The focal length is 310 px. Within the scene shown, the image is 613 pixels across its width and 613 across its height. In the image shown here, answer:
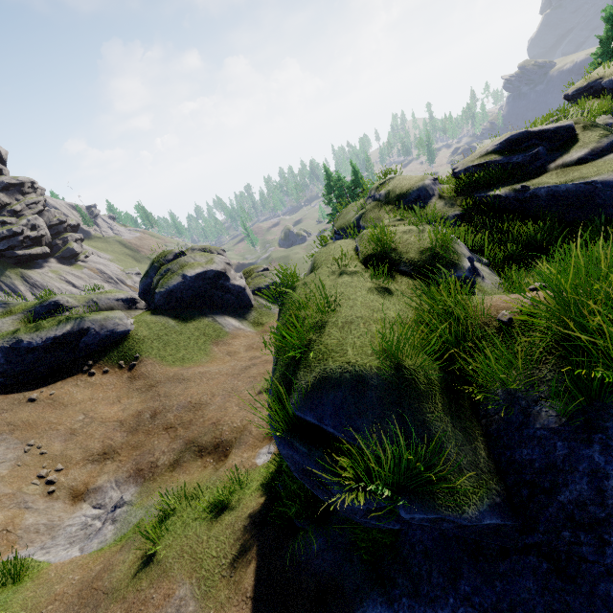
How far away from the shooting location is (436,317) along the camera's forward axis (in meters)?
4.52

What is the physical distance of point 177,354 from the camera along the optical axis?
1588cm

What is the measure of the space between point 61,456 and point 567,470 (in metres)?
13.6

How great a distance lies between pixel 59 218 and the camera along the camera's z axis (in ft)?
188

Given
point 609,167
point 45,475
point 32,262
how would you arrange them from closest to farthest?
point 609,167
point 45,475
point 32,262

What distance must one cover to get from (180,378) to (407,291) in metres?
11.4

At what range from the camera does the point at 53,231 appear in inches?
2221

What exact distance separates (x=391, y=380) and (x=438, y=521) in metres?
1.54

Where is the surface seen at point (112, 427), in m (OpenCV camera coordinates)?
(-7.37, 4.60, 11.64)

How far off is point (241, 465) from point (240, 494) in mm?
1097

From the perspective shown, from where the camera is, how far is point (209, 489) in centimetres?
752

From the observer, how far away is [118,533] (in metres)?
7.63

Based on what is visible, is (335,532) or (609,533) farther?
(335,532)

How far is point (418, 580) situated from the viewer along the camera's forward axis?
4172mm

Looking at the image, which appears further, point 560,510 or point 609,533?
point 560,510

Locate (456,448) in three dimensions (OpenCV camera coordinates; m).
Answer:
(1.77, 1.68, 3.61)

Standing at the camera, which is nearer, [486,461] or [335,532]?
[486,461]

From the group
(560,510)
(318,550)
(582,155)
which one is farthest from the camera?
(582,155)

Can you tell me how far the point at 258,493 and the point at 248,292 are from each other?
53.1 ft

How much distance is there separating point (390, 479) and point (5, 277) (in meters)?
59.1

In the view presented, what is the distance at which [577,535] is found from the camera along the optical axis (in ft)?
9.57

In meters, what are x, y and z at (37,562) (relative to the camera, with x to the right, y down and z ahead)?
(-6.20, 5.92, 7.08)

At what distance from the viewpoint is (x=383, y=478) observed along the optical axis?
332 centimetres
